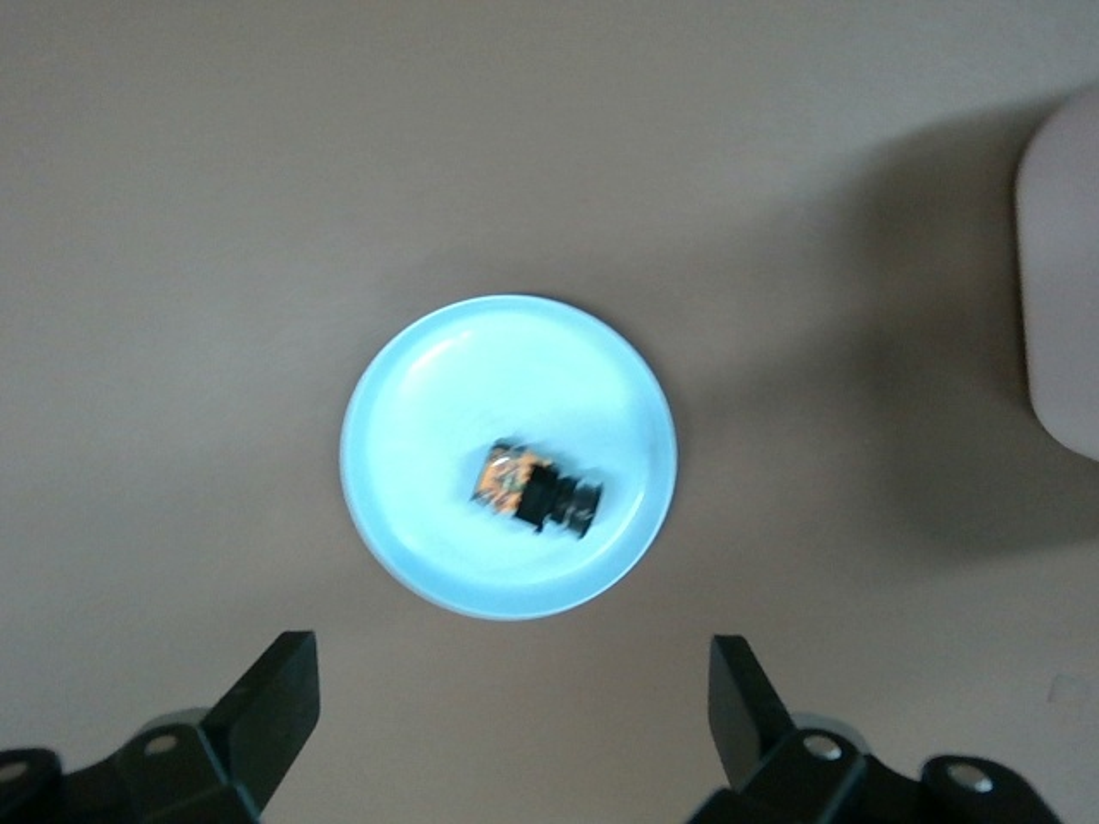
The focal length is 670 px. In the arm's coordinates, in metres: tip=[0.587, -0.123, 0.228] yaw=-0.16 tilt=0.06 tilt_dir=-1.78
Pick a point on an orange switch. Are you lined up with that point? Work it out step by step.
Orange switch: pixel (534, 491)
Where the gripper would land: (537, 481)
Gap right in the picture ≈ -0.001 m
Gap up in the picture ≈ -0.006 m
Picture right, in the arm's axes = (cos(yaw), sin(yaw)) = (cos(-0.16), sin(-0.16)) = (0.987, -0.159)
Picture up, in the arm's axes = (-sin(yaw), cos(yaw)) = (0.159, 0.987)
Move = gap right × picture right + gap up × picture up = -0.001 × (0.987, -0.159) + (-0.006) × (0.159, 0.987) = (-0.002, -0.006) m
New position = tip + move = (0.587, -0.123) + (-0.002, -0.006) = (0.585, -0.129) m
Distance to move = √((-0.002)² + (-0.006)²) = 0.006 m
Lined up (within 0.02 m)? 0.006 < 0.02, so yes
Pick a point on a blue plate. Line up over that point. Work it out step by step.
Blue plate: pixel (412, 387)
Where the gripper would land: (537, 481)
Gap right in the picture ≈ -0.069 m
Gap up in the picture ≈ 0.051 m
Picture right, in the arm's axes = (cos(yaw), sin(yaw)) = (cos(-0.16), sin(-0.16)) = (0.987, -0.159)
Picture up, in the arm's axes = (-sin(yaw), cos(yaw)) = (0.159, 0.987)
Move = gap right × picture right + gap up × picture up = -0.069 × (0.987, -0.159) + 0.051 × (0.159, 0.987) = (-0.060, 0.061) m
New position = tip + move = (0.587, -0.123) + (-0.060, 0.061) = (0.527, -0.062) m
Distance to move = √((-0.060)² + 0.061²) = 0.086 m
Lined up to begin with (within 0.02 m)? 0.086 ≥ 0.02, so no
